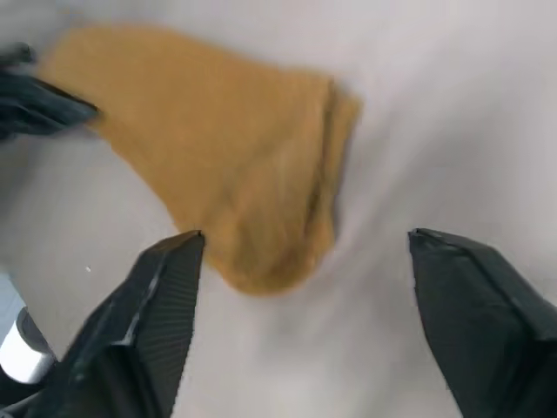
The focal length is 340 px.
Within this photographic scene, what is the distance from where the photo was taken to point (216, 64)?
7.24 inches

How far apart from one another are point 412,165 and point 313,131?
0.139 ft

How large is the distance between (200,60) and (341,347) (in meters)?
0.160

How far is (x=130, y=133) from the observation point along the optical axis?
185mm

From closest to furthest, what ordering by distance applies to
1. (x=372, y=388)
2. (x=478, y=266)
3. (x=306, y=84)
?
(x=478, y=266)
(x=372, y=388)
(x=306, y=84)

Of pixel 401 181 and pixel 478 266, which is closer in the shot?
pixel 478 266

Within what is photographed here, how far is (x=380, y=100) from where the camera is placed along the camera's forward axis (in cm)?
15.1

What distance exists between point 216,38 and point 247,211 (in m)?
0.120

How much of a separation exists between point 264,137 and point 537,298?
0.389 feet

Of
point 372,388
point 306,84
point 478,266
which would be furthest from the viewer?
point 306,84

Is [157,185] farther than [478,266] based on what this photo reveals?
Yes

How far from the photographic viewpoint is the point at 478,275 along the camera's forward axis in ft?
0.222

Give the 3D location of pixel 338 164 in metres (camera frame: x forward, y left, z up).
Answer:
(0.145, -0.028, 0.019)

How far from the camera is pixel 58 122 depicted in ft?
0.590

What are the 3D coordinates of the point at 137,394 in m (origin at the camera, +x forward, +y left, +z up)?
(0.062, 0.025, -0.034)

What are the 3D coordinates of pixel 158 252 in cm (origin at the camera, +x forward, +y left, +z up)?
(7.7, 2.6, -1.0)

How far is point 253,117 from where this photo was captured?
0.535ft

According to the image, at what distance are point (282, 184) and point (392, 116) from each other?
56 mm

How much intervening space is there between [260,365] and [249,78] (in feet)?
0.439

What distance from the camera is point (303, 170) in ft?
0.465

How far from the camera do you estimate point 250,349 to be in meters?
0.139

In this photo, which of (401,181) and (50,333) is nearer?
(401,181)

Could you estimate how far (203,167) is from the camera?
0.166m
